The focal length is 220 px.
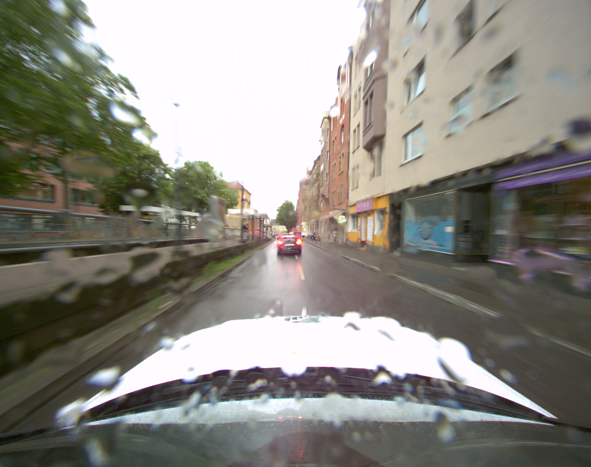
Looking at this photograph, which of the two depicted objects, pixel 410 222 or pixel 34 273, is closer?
pixel 34 273

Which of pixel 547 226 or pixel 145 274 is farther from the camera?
pixel 547 226

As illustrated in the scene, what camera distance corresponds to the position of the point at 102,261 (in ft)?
17.2

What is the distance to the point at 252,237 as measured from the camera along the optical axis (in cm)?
1927

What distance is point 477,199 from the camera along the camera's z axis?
10.2 metres

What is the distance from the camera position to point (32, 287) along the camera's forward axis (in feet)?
9.20

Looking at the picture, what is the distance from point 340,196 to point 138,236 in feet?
67.0

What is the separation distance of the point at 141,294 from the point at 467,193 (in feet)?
34.8

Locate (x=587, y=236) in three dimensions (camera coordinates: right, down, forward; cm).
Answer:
(645, 10, 496)

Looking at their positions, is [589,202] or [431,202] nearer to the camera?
[589,202]

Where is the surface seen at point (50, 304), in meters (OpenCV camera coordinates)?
(-2.77, 0.79, 2.46)

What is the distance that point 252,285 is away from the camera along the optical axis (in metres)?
6.82

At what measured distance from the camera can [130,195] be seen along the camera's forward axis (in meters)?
26.3

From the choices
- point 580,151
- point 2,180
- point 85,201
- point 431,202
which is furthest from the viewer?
point 85,201

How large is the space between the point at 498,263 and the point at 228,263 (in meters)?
9.62

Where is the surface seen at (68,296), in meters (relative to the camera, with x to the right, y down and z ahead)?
(-2.79, 0.77, 2.68)

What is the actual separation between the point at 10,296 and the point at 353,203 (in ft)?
63.9

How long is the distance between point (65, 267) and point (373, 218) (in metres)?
14.7

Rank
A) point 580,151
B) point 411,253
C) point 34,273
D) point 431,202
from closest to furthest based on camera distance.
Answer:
1. point 34,273
2. point 580,151
3. point 411,253
4. point 431,202

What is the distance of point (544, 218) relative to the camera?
5653 mm

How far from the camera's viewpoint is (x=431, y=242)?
9.34 m

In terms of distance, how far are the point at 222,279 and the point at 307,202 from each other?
55267 mm

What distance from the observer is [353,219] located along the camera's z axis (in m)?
21.2
